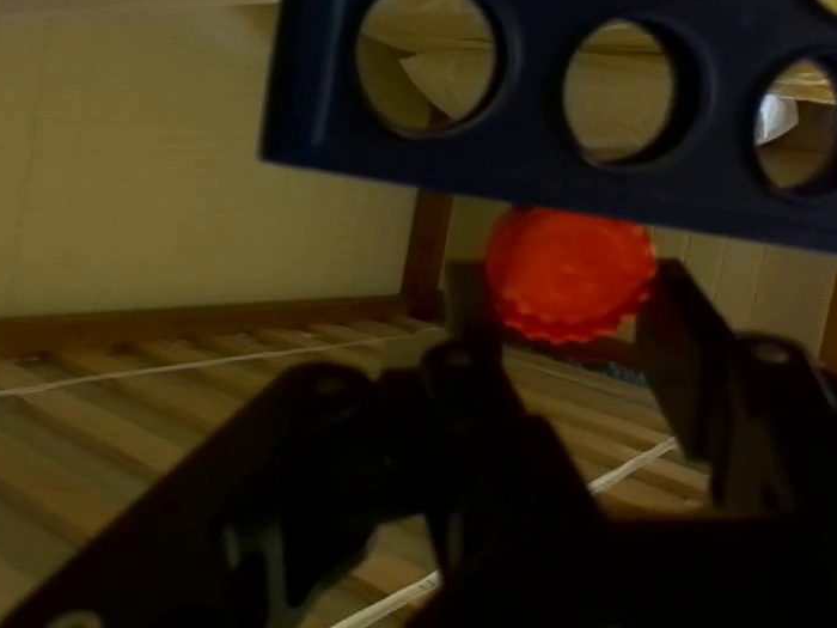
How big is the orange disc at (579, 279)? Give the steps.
Real size ≈ 3.0 cm
Edge pixels: (486, 265), (649, 291)
Size in the image = √((649 − 486)² + (291 − 265)²) = 165 px
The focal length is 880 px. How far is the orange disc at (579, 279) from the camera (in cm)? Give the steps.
Distance from the camera = focal length × real size / size in the image = 880 × 3.0 / 165 = 16.0 cm
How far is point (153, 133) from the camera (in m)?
1.558
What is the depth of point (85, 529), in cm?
81.8
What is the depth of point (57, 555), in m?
0.769
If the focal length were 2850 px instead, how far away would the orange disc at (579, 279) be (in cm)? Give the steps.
Distance from the camera = focal length × real size / size in the image = 2850 × 3.0 / 165 = 51.8 cm
